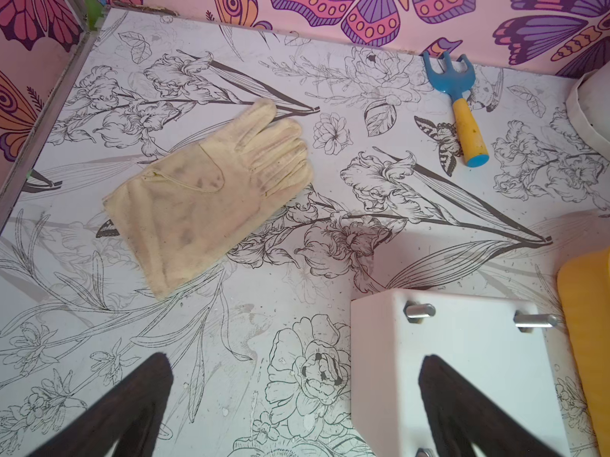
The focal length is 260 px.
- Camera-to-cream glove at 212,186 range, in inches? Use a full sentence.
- Along the camera's viewing axis, the cream glove at 212,186 is 11.8 inches out.
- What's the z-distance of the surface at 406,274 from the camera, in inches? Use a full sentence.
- Seen from the camera, the surface at 406,274 lies at a depth of 11.9 inches.
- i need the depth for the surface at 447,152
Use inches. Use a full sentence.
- The camera is separated from the surface at 447,152 by 14.4 inches.
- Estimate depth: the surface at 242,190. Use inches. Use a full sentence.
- The z-distance from the camera to the surface at 242,190 is 12.0 inches.
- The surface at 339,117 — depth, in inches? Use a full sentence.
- The camera depth at the surface at 339,117 is 14.3 inches.
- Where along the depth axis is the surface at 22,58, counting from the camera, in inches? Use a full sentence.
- The z-distance from the camera to the surface at 22,58 is 12.9 inches.
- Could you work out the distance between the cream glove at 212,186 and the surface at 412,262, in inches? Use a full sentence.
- The 3D distance between the cream glove at 212,186 and the surface at 412,262 comes to 9.9 inches.
